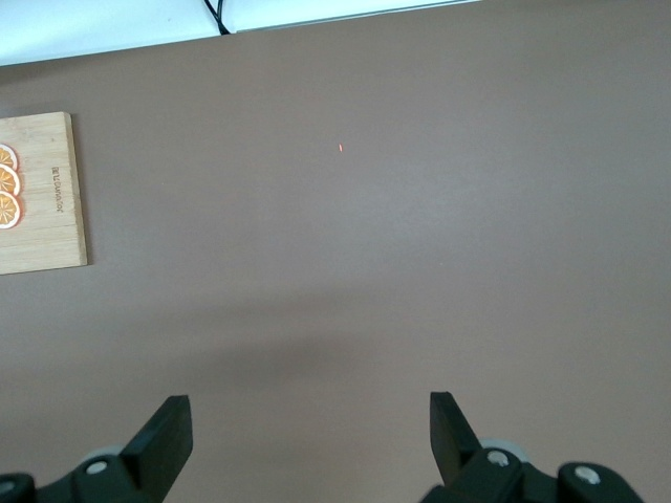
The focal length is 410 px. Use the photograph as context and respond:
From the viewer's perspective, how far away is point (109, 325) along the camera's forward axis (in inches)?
24.87

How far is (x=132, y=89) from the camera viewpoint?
0.62 meters

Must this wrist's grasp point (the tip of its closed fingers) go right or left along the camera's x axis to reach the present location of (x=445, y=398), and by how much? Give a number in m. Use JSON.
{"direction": "right", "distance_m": 0.048}

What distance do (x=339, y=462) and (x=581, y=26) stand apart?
74.3 centimetres

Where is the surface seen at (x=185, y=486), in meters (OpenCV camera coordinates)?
(-0.240, 0.367, 0.631)

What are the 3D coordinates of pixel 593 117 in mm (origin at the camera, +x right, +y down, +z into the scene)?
(375, -199, 589)

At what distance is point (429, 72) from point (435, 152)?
119mm

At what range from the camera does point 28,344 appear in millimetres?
639

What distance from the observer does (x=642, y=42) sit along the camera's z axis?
583 mm

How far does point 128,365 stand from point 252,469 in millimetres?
253

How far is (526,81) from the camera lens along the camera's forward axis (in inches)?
23.34

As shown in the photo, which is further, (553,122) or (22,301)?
(22,301)

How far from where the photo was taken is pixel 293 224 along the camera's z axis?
0.61 metres

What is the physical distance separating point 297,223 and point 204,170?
16.4 cm

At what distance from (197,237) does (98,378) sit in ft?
0.91

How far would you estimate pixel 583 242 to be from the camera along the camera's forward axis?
0.59 metres

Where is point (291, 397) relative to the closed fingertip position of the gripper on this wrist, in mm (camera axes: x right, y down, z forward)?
(-60, 162, 456)

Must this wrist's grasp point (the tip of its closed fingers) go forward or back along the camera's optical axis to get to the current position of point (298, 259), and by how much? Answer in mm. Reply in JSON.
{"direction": "forward", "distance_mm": 451}

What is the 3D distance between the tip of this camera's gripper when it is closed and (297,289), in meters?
0.46

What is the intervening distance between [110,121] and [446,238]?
546mm

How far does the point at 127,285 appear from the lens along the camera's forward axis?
629mm

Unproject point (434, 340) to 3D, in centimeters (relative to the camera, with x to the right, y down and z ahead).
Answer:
(14.4, 13.0, 60.7)

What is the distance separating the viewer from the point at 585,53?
588mm
